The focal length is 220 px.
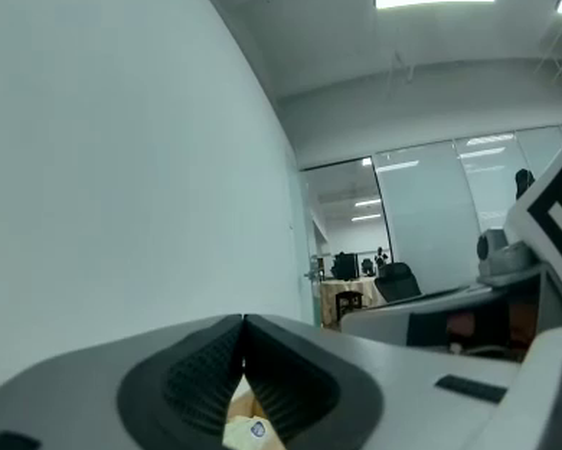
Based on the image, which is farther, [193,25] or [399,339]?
[193,25]

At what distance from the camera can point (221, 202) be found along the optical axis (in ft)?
2.469

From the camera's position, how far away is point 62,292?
0.728 feet

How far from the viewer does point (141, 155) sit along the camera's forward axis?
41.2 cm

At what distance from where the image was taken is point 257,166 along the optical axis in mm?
1214

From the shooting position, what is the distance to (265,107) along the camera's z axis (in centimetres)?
166.4

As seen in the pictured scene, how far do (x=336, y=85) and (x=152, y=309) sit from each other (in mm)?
3348

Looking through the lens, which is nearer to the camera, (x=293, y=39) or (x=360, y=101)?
(x=293, y=39)

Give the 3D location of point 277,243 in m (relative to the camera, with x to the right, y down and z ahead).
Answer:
(-0.021, 0.114, 1.366)

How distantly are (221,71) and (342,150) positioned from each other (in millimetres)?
2031

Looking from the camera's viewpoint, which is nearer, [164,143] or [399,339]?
[399,339]

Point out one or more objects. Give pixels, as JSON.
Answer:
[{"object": "tissue pack", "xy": [248, 433]}]

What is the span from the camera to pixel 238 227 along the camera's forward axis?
86.4 centimetres

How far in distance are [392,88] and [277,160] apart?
2.194 metres

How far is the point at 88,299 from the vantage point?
263 mm

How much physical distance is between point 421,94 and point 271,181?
261.7cm

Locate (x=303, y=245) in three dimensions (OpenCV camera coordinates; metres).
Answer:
(0.220, 0.204, 2.129)

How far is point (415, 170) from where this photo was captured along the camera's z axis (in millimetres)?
2425
